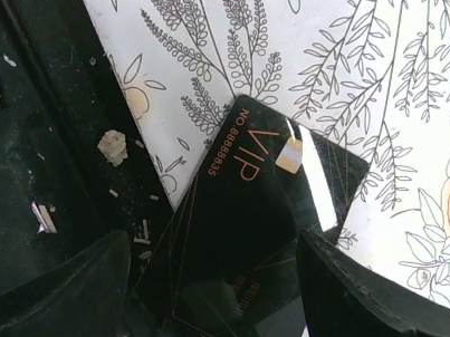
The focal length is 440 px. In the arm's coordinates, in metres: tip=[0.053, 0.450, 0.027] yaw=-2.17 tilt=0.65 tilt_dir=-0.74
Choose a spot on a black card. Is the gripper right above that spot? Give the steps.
Black card: pixel (219, 280)
Where the gripper would land: (209, 234)
Gap right in the image: about 0.003 m
Gap up in the image: about -0.019 m
Image right, in the arm's axes = (cos(yaw), sin(yaw)) = (cos(-2.17), sin(-2.17)) = (-0.564, -0.826)
Image up, in the arm's axes = (-sin(yaw), cos(yaw)) = (0.826, -0.564)
Move = gap right * image right + gap up * image up = 0.003 * (-0.564, -0.826) + (-0.019) * (0.826, -0.564) = (-0.017, 0.008) m
New position = tip + move = (0.053, 0.450) + (-0.017, 0.008) = (0.036, 0.458) m
Length of the move = sqrt((-0.017)^2 + 0.008^2) = 0.019 m
Lined up (within 0.02 m)? 0.019 < 0.02, so yes
